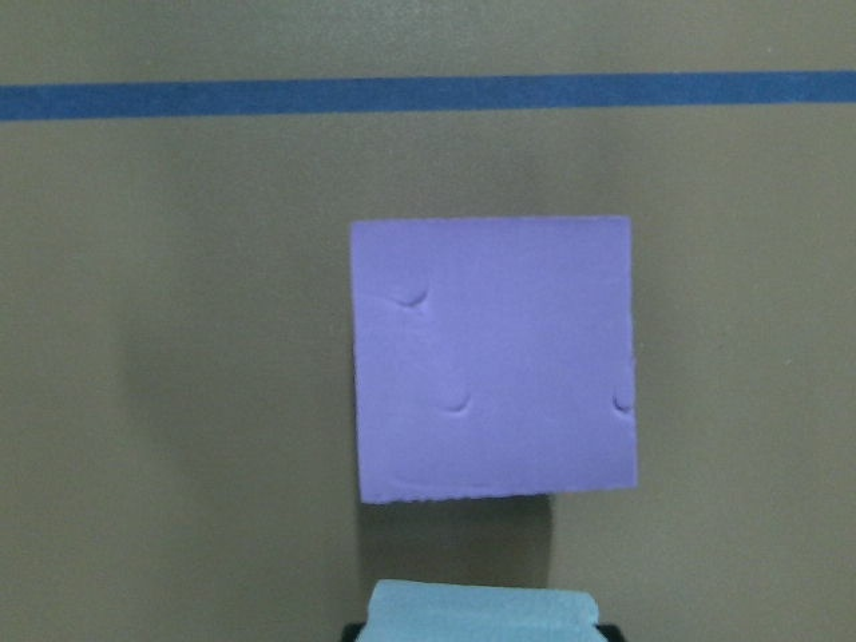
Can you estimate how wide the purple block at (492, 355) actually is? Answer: ~61 mm
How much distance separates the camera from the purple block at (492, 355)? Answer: ~134 mm
